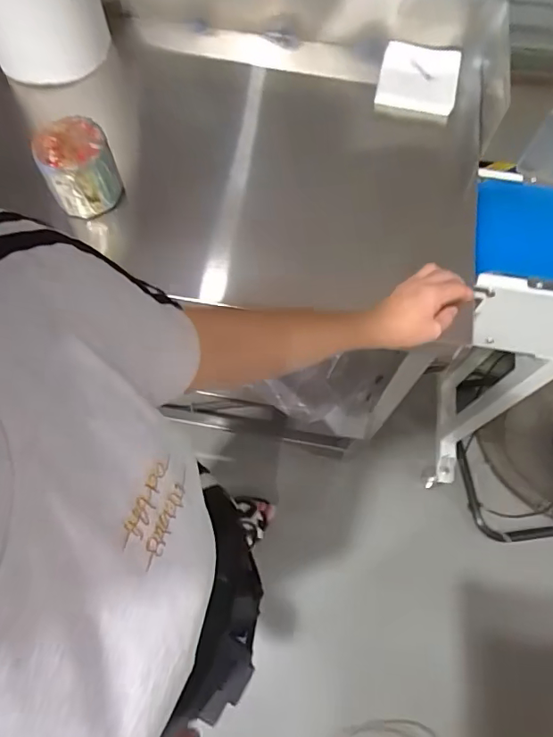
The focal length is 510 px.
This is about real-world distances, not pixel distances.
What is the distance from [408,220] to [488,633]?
3.561 feet

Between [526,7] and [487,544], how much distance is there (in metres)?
1.887

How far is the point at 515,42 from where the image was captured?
2.003 meters

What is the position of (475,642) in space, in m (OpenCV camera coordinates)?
(0.524, 0.720, 1.327)

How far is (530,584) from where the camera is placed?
4.441 feet

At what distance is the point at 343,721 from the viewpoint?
4.168 feet

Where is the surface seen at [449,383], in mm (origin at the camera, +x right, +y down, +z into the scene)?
(460, 39, 1346)

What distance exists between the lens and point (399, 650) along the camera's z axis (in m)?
1.335

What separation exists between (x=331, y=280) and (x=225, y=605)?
33.64 inches

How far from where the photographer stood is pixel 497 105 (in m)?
0.793

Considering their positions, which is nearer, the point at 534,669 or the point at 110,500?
the point at 110,500

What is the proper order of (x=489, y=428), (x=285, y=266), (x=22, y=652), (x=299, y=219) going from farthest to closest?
(x=489, y=428), (x=285, y=266), (x=299, y=219), (x=22, y=652)

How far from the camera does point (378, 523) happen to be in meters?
1.444

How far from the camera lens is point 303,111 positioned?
0.815 m

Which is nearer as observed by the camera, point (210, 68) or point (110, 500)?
point (110, 500)

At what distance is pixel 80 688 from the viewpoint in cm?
25.4

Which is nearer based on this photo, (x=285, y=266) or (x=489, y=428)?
(x=285, y=266)

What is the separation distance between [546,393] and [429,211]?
559 millimetres

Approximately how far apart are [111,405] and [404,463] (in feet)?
4.201

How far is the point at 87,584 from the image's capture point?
0.834 feet

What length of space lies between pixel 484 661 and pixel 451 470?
49.4cm

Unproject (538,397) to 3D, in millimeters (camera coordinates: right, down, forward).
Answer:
(636, 70, 1228)

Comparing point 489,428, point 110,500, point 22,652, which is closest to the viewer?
point 22,652
